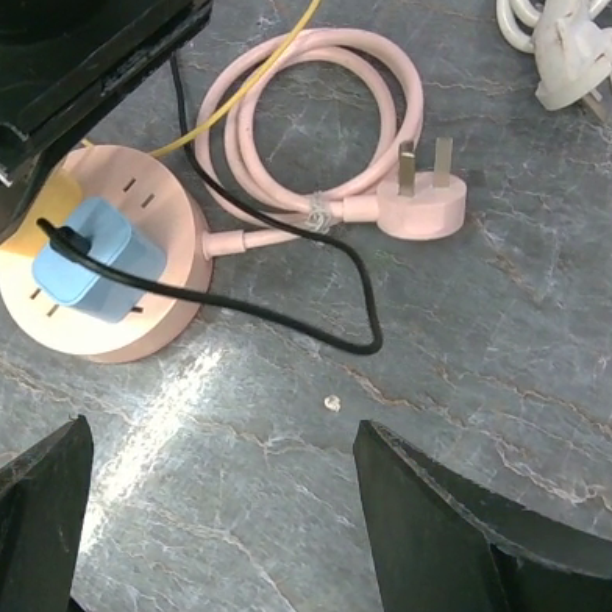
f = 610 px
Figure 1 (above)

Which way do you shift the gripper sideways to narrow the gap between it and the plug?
Right.
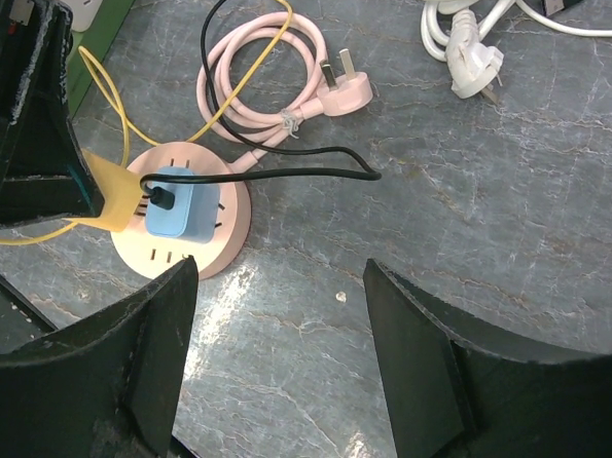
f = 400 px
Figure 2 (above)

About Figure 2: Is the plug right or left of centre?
Right.
